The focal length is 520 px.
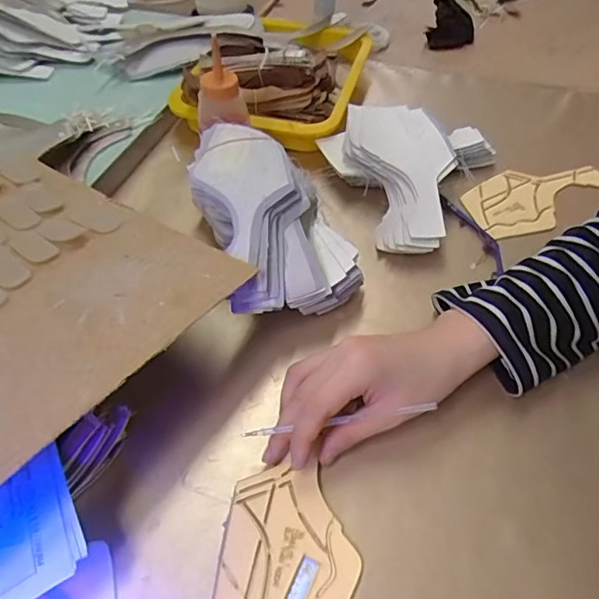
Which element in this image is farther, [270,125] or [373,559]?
[270,125]

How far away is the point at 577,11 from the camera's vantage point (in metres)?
0.802

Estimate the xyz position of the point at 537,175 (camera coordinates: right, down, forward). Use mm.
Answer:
(250, -131, 549)

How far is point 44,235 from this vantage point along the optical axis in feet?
1.265

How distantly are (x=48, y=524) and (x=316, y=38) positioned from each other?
1.981 ft

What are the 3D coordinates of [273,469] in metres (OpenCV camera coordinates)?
(-0.017, 0.113, 0.345)

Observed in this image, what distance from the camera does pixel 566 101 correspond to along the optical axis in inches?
25.15

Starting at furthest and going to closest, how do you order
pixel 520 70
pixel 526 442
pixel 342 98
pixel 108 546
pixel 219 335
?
1. pixel 520 70
2. pixel 342 98
3. pixel 219 335
4. pixel 526 442
5. pixel 108 546

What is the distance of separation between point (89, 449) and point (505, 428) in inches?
11.22

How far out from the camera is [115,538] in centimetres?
32.4

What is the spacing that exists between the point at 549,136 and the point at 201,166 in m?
0.412

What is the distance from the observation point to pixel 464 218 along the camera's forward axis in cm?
50.6

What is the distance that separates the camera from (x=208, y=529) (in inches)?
13.05

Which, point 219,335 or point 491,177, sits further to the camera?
point 491,177

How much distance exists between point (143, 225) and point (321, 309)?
158 millimetres

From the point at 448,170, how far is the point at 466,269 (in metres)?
0.094

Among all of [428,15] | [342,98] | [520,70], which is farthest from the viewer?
[428,15]

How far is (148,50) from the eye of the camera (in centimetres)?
61.3

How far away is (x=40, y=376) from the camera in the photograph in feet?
0.960

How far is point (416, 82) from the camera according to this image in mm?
664

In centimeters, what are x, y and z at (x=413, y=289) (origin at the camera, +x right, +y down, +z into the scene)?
(10.0, -0.9, 45.6)

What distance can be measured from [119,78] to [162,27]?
113 mm

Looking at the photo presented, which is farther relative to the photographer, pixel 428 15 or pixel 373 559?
pixel 428 15
